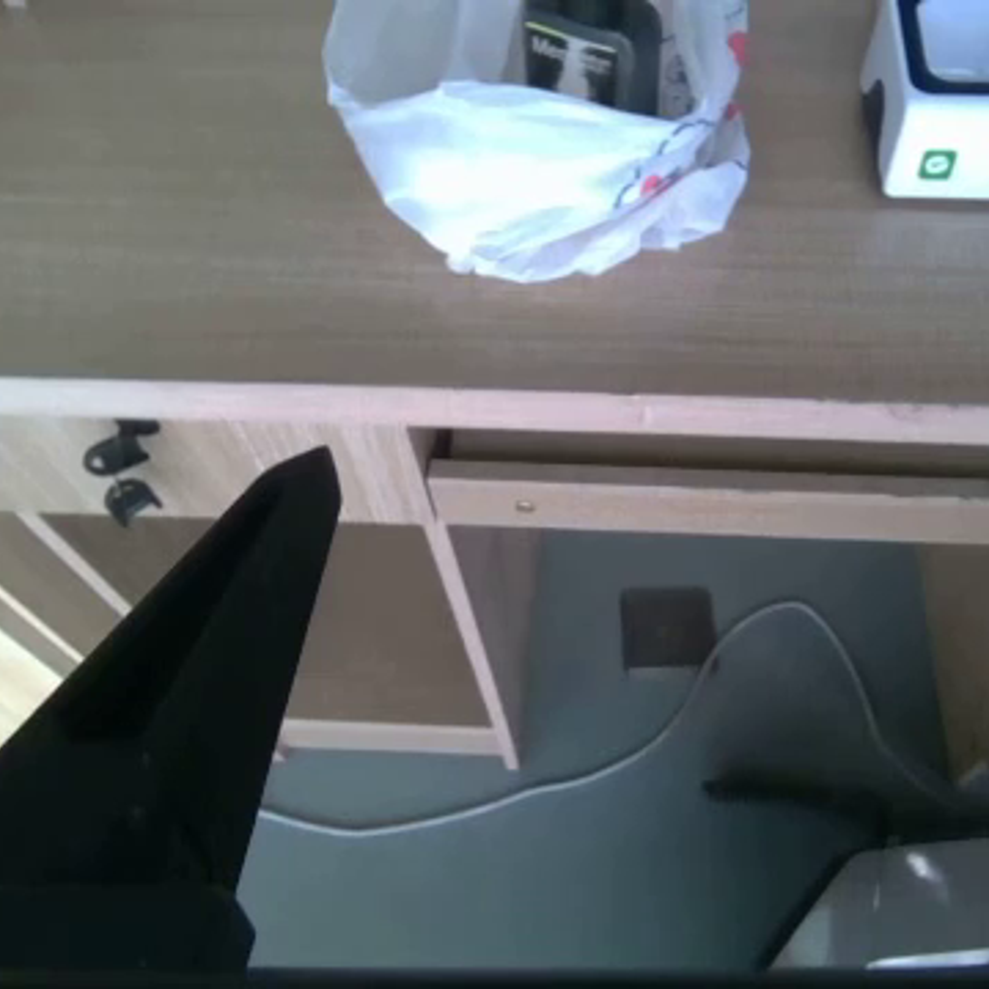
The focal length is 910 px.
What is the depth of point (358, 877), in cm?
96.9
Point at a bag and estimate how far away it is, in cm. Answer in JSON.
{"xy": [545, 182], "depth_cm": 42.1}
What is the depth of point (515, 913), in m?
0.95
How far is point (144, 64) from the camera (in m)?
0.56
